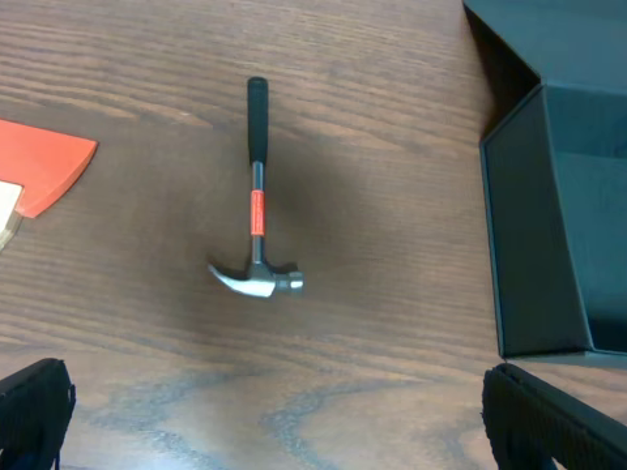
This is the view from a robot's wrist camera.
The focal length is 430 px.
Q1. How much should the claw move across and up or down to aim at the hammer handle at [256, 85]?
A1. 1.9 cm to the left; 2.9 cm up

Q2. how far till the fingertips are even with the hammer handle at [256, 85]
A2. around 29.9 cm

Q3. how far is the orange scraper at [21, 162] away from the gripper tips
A3. around 29.5 cm

